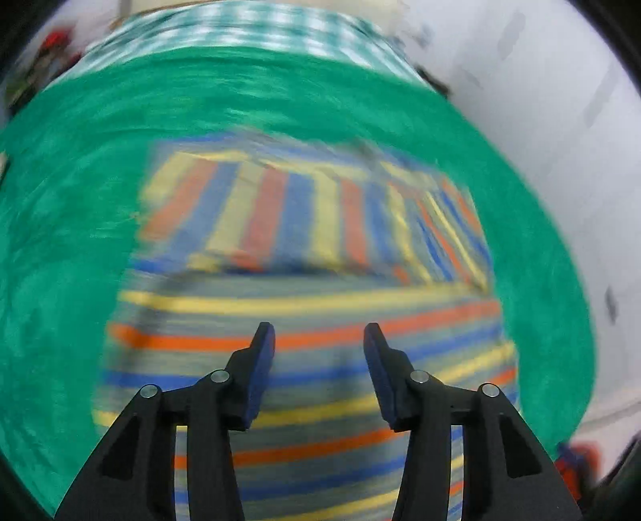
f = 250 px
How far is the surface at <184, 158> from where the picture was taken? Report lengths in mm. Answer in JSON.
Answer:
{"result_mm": 209}
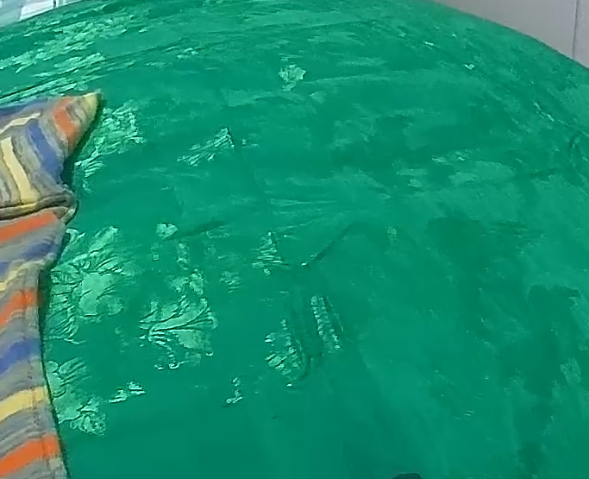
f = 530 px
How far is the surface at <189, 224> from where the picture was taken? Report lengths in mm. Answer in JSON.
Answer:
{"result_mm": 284}
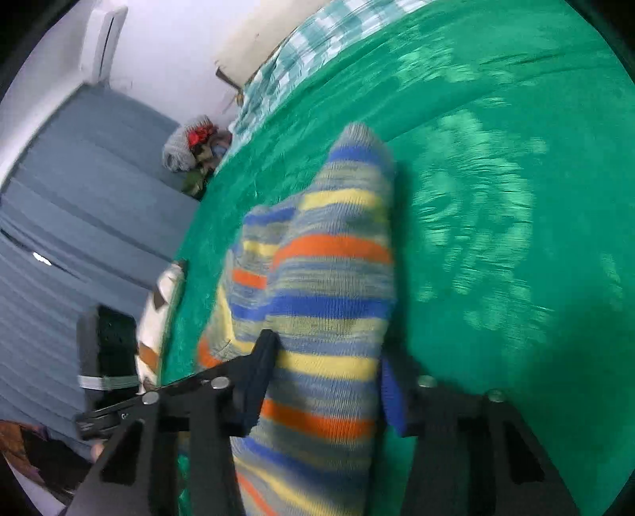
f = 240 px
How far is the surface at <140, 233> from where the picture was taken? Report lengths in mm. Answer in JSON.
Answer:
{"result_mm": 1432}
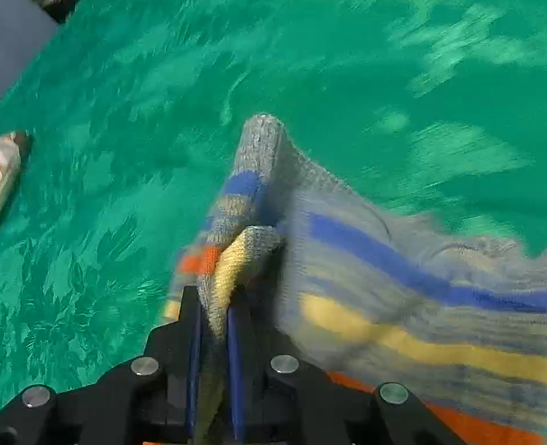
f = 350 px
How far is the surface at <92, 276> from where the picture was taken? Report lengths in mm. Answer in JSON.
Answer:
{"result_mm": 244}
